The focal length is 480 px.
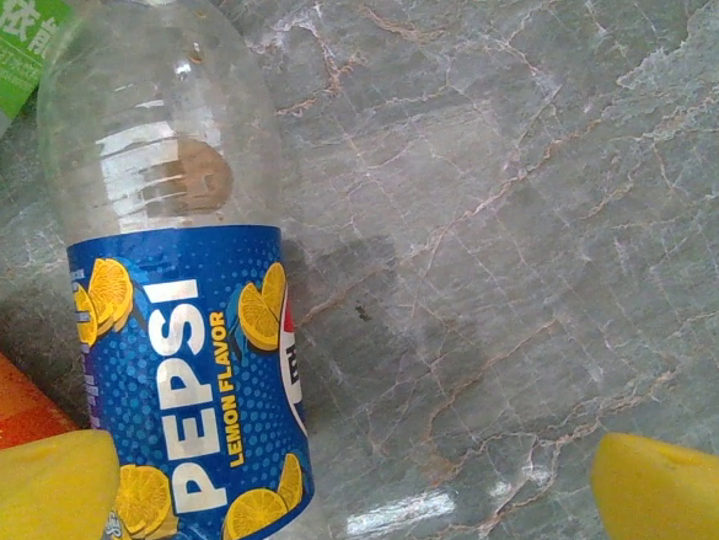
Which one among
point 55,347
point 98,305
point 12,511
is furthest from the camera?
point 55,347

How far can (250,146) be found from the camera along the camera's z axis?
15.8 cm

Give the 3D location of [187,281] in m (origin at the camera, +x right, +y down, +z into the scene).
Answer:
(-0.040, 0.003, 0.111)

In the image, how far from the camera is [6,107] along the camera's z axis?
5.86 inches

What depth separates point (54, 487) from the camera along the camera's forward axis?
7.4 cm

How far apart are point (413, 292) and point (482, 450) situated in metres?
0.062

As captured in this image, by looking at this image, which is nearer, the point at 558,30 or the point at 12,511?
the point at 12,511

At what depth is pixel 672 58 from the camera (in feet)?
0.559

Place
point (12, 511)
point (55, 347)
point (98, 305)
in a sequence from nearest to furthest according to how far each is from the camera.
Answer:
1. point (12, 511)
2. point (98, 305)
3. point (55, 347)

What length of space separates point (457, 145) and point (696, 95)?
87 mm

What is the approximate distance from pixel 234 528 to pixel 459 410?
3.47 inches

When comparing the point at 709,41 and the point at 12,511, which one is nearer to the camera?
the point at 12,511

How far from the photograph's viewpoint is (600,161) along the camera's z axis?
17.0cm

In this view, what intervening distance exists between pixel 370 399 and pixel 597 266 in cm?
9.3

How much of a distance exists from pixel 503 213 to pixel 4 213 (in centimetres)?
17.7

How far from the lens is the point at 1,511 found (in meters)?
0.063

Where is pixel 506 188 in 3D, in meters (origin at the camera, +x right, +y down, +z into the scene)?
(0.052, -0.029, 0.170)

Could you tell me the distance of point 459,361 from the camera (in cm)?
17.0

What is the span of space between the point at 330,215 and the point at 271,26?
70mm

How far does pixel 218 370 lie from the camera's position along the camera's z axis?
11.2cm

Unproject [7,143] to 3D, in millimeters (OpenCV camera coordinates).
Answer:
(-125, -45, 168)

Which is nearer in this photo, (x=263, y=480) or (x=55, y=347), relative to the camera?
(x=263, y=480)

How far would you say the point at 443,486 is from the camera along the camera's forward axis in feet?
0.557
